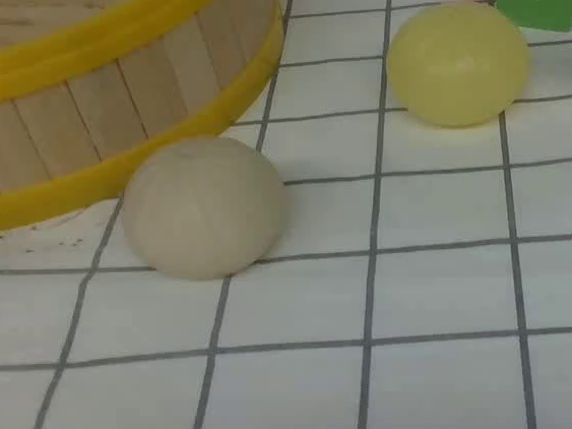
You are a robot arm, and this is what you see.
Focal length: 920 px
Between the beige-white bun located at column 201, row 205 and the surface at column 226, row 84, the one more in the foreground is the beige-white bun located at column 201, row 205.
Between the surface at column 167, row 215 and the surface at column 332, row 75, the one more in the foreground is the surface at column 167, row 215.
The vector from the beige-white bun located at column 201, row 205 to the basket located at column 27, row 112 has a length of 75 millimeters.
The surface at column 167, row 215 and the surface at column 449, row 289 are 95 millimeters apart.
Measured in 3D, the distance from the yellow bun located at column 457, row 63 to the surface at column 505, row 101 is 25 millimeters.
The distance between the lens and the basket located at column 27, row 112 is 338 millimeters.
